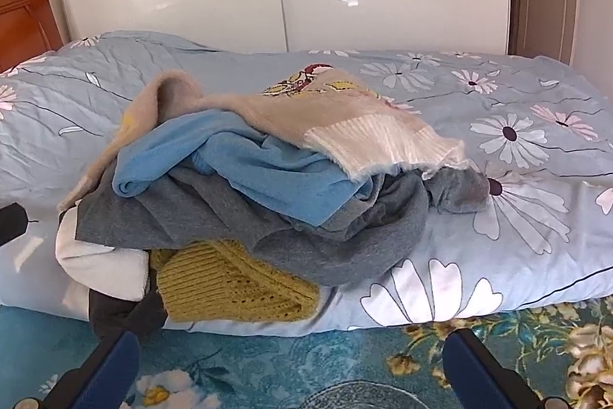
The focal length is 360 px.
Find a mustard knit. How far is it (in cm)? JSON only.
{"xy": [232, 288], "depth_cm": 32.4}
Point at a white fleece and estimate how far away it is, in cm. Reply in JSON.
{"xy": [99, 264], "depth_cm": 32.8}
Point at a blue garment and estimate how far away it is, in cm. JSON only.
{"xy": [268, 177], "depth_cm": 27.7}
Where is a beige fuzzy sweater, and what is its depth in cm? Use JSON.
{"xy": [309, 106], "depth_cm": 32.3}
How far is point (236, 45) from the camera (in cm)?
141.0
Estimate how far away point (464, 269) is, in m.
0.326
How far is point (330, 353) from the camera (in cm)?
33.9
